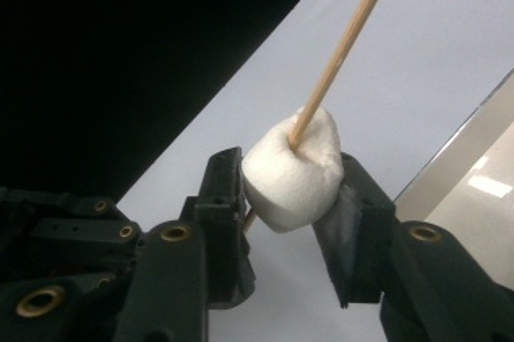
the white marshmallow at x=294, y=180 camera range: 9 centimetres
